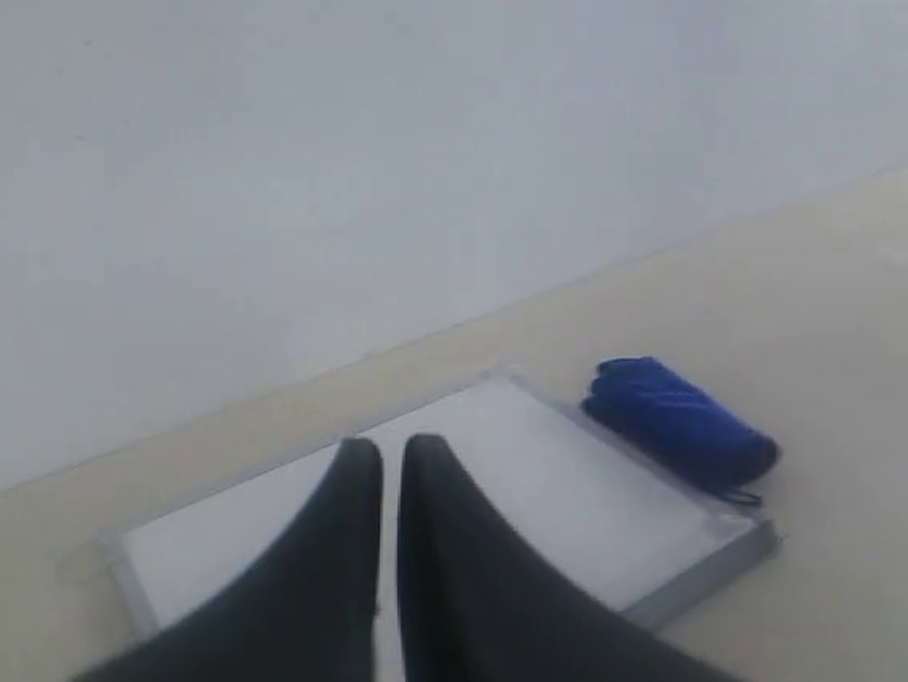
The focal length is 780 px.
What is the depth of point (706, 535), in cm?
56.5
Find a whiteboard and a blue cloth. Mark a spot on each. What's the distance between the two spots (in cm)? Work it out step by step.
Whiteboard: pixel (557, 502), depth ≈ 61.0 cm
Blue cloth: pixel (680, 422), depth ≈ 63.9 cm
Gap across the image ≈ 12.0 cm
Depth gap = 63.9 - 61.0 = 2.9 cm
Distance = √(gap across the image² + depth gap²) = √(12.0² + 2.9²) = 12.3 cm
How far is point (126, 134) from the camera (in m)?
0.623
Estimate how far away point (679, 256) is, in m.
0.986
